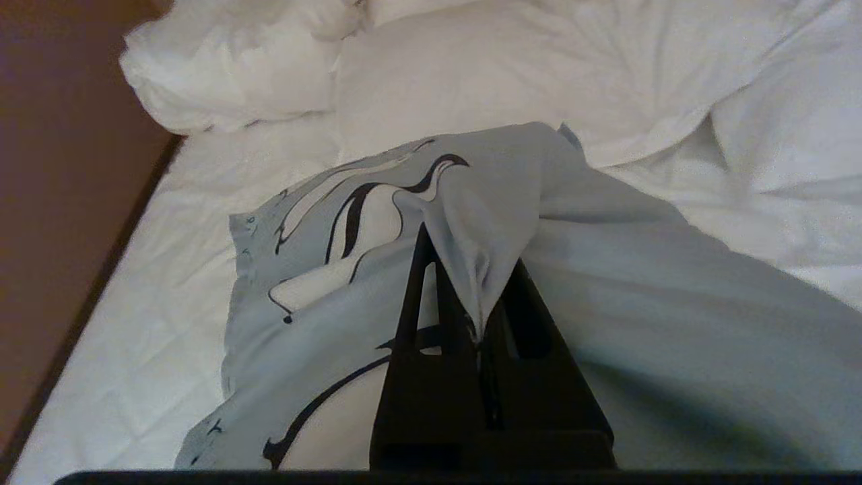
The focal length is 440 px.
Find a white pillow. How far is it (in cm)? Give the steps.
Pixel: (621, 66)
Endpoints: (337, 83), (745, 83)
Apparent size = 745 - 337 = 408 px
Actual size ≈ 65.9 cm
Distance = focal length × actual size / apparent size = 440 × 65.9 / 408 = 71.1 cm
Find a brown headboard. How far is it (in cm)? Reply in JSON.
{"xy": [82, 140], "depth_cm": 157.9}
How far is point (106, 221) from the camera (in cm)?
164.3
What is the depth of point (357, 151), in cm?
73.4
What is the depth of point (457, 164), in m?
0.163
